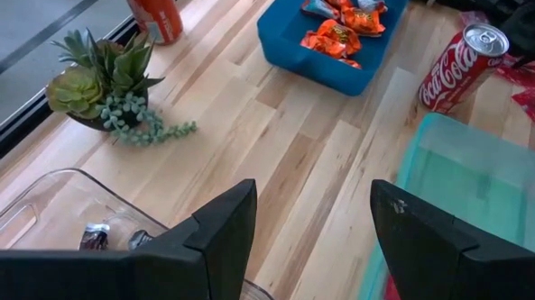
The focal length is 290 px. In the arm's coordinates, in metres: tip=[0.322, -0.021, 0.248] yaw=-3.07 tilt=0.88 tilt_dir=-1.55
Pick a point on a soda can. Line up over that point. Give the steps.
Soda can: at (470, 59)
Where the gripper would land: (286, 275)
Gap right in the image: about 0.214 m
Gap up in the image: about 0.225 m
Image right, in the arm's axes = (cos(yaw), sin(yaw)) = (cos(-3.07), sin(-3.07)) = (-0.997, -0.072)
Image up, in the arm's axes = (-sin(yaw), cos(yaw)) = (0.072, -0.997)
Move = gap right * image right + gap up * image up = 0.214 * (-0.997, -0.072) + 0.225 * (0.072, -0.997) = (-0.197, -0.240) m
Target = tip + move = (0.322, -0.021) + (-0.197, -0.240) = (0.125, -0.261) m
Distance to move = sqrt((-0.197)^2 + (-0.240)^2) = 0.310 m
Lined up before moving (within 0.02 m)? 0.310 >= 0.02, so no
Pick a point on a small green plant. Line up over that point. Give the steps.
Small green plant: at (119, 105)
Where the gripper would land: (286, 275)
Gap right in the image: about -0.209 m
Gap up in the image: about 0.179 m
Image right, in the arm's axes = (cos(yaw), sin(yaw)) = (cos(-3.07), sin(-3.07)) = (-0.997, -0.072)
Image up, in the arm's axes = (-sin(yaw), cos(yaw)) = (0.072, -0.997)
Move = gap right * image right + gap up * image up = -0.209 * (-0.997, -0.072) + 0.179 * (0.072, -0.997) = (0.221, -0.163) m
Target = tip + move = (0.322, -0.021) + (0.221, -0.163) = (0.543, -0.184) m
Distance to move = sqrt(0.221^2 + (-0.163)^2) = 0.275 m
Lined up before moving (within 0.02 m)? 0.275 >= 0.02, so no
